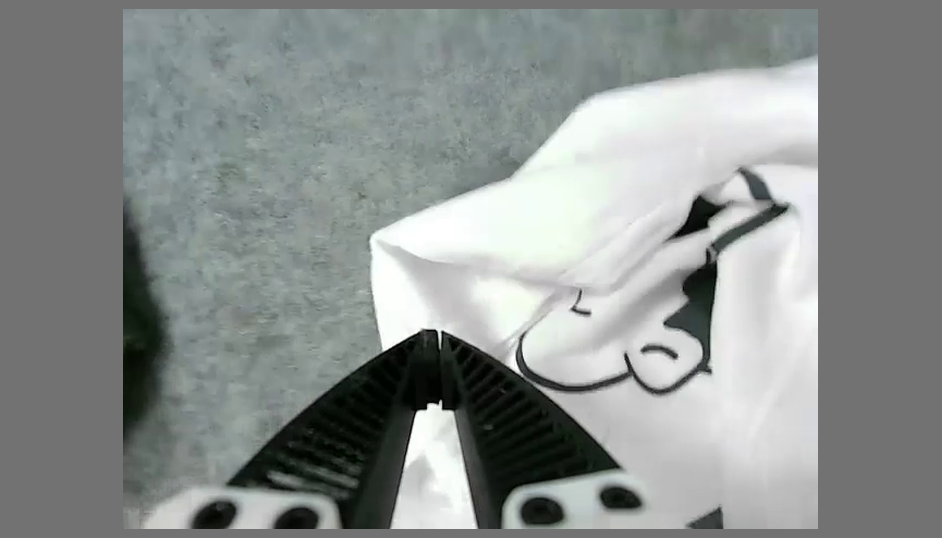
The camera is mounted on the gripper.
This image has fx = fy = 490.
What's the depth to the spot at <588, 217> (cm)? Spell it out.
fourteen centimetres

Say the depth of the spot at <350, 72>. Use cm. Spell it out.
nineteen centimetres

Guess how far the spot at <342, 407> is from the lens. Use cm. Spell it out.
ten centimetres

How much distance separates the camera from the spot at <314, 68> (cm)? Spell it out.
nineteen centimetres

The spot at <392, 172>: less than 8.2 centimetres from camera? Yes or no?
no

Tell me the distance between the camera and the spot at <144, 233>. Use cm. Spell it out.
twenty centimetres

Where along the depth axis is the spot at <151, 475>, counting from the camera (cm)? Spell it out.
nineteen centimetres

